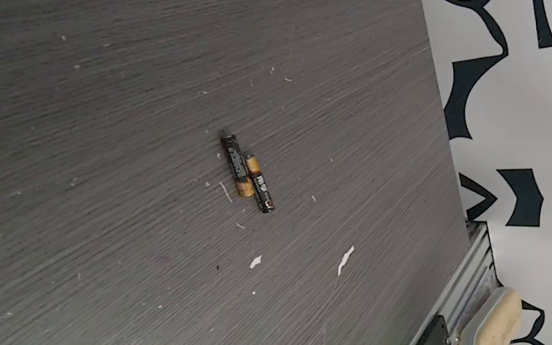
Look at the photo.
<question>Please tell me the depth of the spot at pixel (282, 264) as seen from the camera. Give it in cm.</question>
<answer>Estimated at 40.8 cm.</answer>
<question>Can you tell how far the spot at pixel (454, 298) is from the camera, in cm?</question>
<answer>Maybe 64.0 cm.</answer>
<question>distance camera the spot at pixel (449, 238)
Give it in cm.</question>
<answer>Estimated at 63.6 cm.</answer>
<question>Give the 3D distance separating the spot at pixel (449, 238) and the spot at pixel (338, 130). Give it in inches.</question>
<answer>It's about 11.1 in.</answer>
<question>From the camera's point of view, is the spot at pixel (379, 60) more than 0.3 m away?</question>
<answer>Yes.</answer>
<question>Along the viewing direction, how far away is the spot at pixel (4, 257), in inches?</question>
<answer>The camera is 11.1 in from the spot at pixel (4, 257).</answer>
